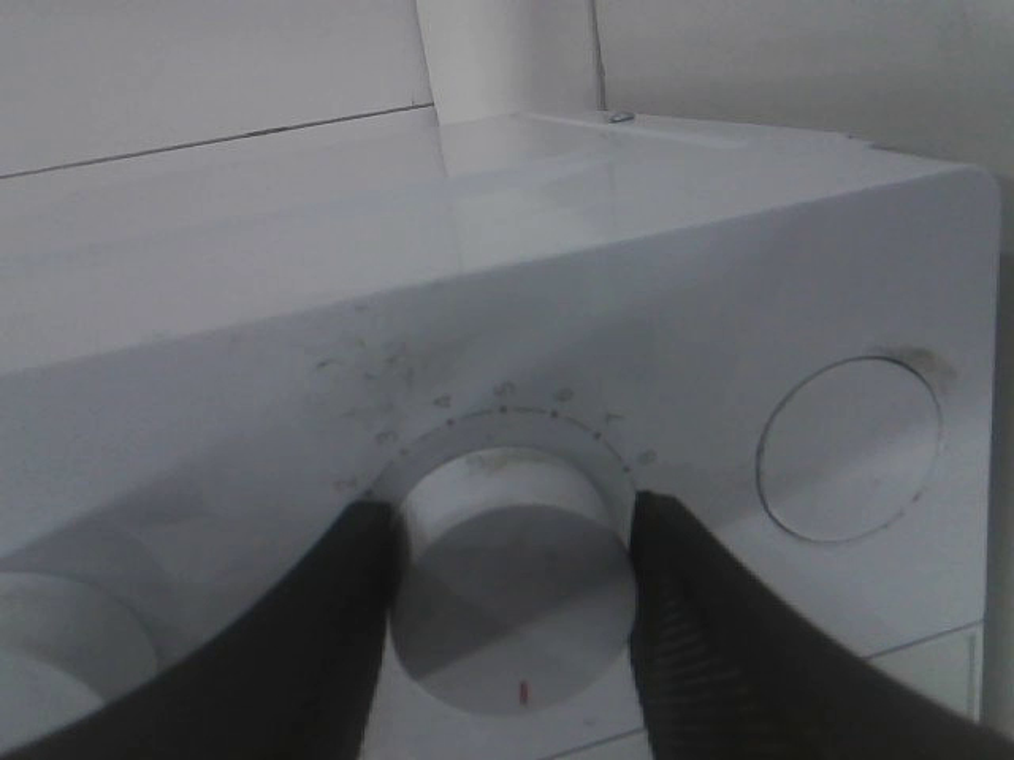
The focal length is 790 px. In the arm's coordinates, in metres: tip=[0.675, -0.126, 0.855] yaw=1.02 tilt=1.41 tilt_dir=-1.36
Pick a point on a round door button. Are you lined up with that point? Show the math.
Round door button: at (848, 452)
Going straight down, the gripper lands at: (507, 554)
Offset right in the image ≈ -0.007 m, after correcting for the viewing angle (in raw pixels, the point is right of the landing spot)
Offset up in the image ≈ -0.012 m, after correcting for the viewing angle (in raw pixels, the point is above the landing spot)
Image right, in the arm's axes = (cos(yaw), sin(yaw)) = (cos(1.02), sin(1.02)) = (0.523, 0.852)
Image up, in the arm's axes = (-sin(yaw), cos(yaw)) = (-0.852, 0.523)
Move = offset right × image right + offset up × image up = -0.007 × (0.523, 0.852) + (-0.012) × (-0.852, 0.523) = (0.007, -0.012) m
New position = tip + move = (0.675, -0.126) + (0.007, -0.012) = (0.682, -0.138) m
Length of the move = √(0.007² + (-0.012)²) = 0.014 m
Lined up (within 0.02 m)? 0.014 < 0.02, so yes
